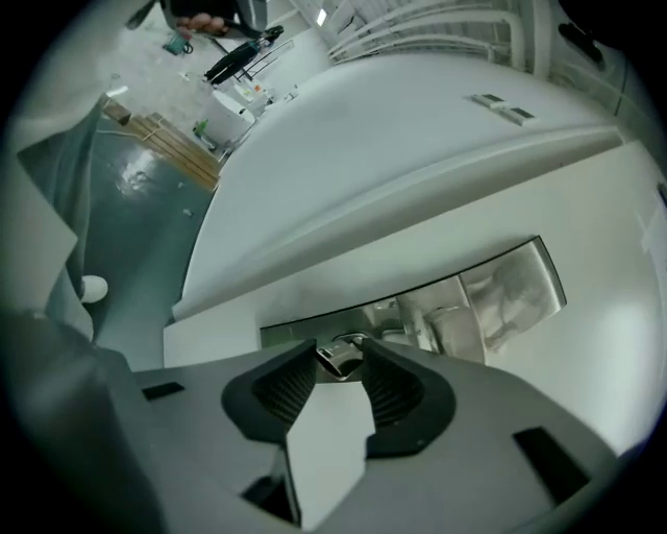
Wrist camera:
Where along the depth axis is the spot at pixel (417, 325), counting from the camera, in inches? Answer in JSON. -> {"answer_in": 4.4}
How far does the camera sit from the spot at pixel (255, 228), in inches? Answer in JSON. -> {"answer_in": 15.2}
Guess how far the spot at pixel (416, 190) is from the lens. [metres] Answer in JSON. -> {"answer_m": 0.198}
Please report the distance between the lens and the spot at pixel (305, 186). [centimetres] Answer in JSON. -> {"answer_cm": 35.5}
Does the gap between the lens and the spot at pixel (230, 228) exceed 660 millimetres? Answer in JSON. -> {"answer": false}
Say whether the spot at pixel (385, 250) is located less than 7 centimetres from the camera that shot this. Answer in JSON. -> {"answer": false}
